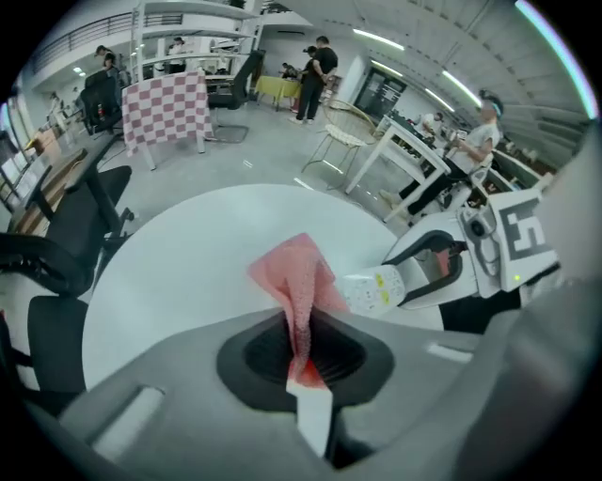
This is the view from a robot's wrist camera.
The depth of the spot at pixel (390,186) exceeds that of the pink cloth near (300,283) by 181.9 cm.
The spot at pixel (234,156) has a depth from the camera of 129.7 cm.
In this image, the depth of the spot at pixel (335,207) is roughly 22.4 cm.
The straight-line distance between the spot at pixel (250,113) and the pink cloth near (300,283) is 316.1 cm.
